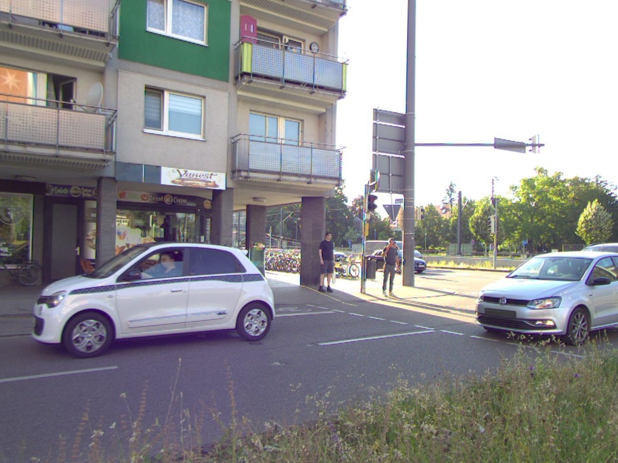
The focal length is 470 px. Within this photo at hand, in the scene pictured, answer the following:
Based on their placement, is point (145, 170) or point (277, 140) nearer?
point (145, 170)

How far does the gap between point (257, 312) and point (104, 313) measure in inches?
93.5

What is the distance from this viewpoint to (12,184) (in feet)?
45.5

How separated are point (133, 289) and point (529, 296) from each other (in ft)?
20.5

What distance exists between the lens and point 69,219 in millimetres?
14736

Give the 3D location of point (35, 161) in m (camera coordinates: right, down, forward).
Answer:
(-7.00, -1.72, 11.71)

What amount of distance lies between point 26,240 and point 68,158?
3921mm

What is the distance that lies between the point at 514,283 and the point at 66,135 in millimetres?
10449

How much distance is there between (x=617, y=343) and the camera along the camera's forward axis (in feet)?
24.1

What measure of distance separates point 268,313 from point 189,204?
10388mm

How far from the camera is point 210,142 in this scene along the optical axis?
1432cm

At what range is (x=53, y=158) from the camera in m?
11.6

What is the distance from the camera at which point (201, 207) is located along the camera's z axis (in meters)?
18.0

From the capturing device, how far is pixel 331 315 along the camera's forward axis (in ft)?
32.9

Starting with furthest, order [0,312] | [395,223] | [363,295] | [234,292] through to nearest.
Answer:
[395,223] → [363,295] → [0,312] → [234,292]

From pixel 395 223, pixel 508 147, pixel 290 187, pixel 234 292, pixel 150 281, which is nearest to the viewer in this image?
pixel 150 281

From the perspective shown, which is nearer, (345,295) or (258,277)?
(258,277)

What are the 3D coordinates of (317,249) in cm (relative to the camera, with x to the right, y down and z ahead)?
(26, 56, 1531)

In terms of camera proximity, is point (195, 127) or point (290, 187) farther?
point (290, 187)

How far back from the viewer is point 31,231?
14.1 m

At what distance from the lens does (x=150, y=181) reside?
1451cm

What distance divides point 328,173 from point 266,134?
96.0 inches

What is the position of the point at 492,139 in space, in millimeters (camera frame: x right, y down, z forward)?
(8360, -4052, 21767)
